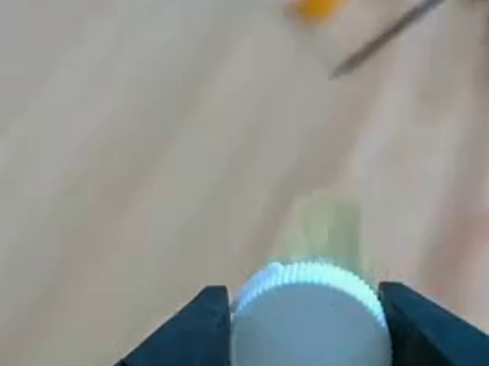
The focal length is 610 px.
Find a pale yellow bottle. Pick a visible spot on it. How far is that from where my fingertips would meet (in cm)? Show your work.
Where the fingertips would meet: at (300, 315), depth ≈ 11.0 cm
Pale yellow bottle: at (308, 342), depth ≈ 9.0 cm
Ahead = object depth - fingertip depth = 9.0 - 11.0 = -2.0 cm
Right of the fingertips ≈ -0.1 cm
Down from the fingertips ≈ 0.1 cm
Straight-line distance = sqrt(ahead^2 + right^2 + down^2) = sqrt((-2.0)^2 + (-0.1)^2 + 0.1^2) = 2.0 cm
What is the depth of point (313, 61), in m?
0.37
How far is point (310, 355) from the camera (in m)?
0.09
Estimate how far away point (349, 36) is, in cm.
39.3
